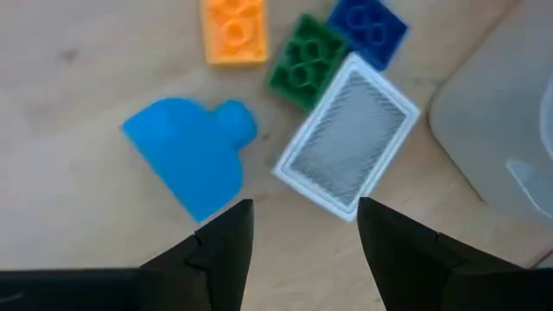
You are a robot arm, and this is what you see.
So how far away from us is the yellow brick at (234, 30) in this picture?
(1) 10 cm (2) 15 cm (3) 22 cm
Answer:
2
Where along the depth axis is the dark blue brick at (367, 27), counting from the camera?
(1) 11 cm (2) 17 cm
Answer:
2
Does the gap between the lens and the green brick at (302, 60) exceed 7.7 cm?
(1) No (2) Yes
Answer:
2
Which has more distance from the camera: the surface at (87, 288) or the white card at (346, 142)?
(1) the white card at (346, 142) (2) the surface at (87, 288)
Answer:
1
Estimate the camera's range to the surface at (397, 271).
(1) 12 cm (2) 8 cm (3) 19 cm
Answer:
2
Could you check which is nearer to the camera, the surface at (528, 137) or the surface at (421, 21)?
(1) the surface at (528, 137) (2) the surface at (421, 21)
Answer:
1
